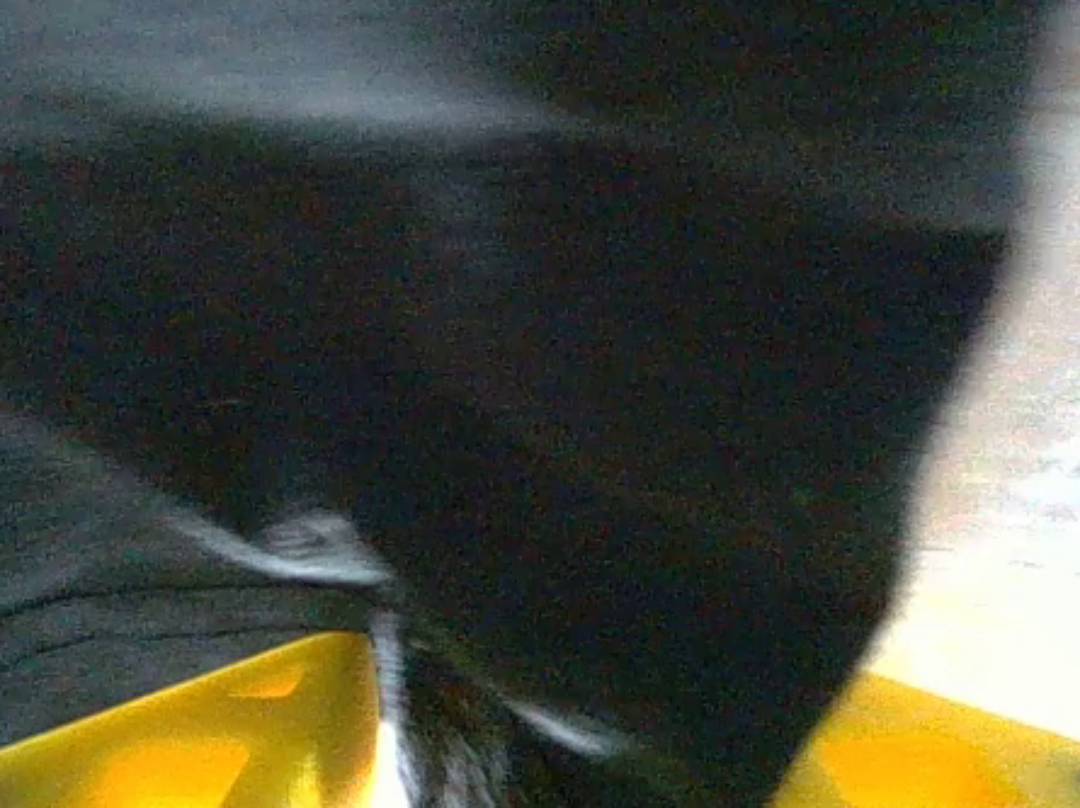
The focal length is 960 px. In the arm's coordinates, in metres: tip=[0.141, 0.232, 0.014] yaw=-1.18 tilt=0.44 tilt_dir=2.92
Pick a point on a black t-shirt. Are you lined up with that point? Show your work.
Black t-shirt: at (544, 464)
Spot straight below the gripper: (525, 680)
Error right in the picture ≈ 0.000 m
Error up in the picture ≈ 0.029 m
Picture right, in the arm's axes = (cos(yaw), sin(yaw)) = (cos(-1.18), sin(-1.18)) = (0.381, -0.925)
Picture up, in the arm's axes = (-sin(yaw), cos(yaw)) = (0.925, 0.381)
Move = error right * picture right + error up * picture up = 0.000 * (0.381, -0.925) + 0.029 * (0.925, 0.381) = (0.027, 0.011) m
Goal = tip + move = (0.141, 0.232) + (0.027, 0.011) = (0.168, 0.243) m
Distance to move = sqrt(0.027^2 + 0.011^2) = 0.029 m
Lined up (within 0.02 m)? 0.029 >= 0.02, so no
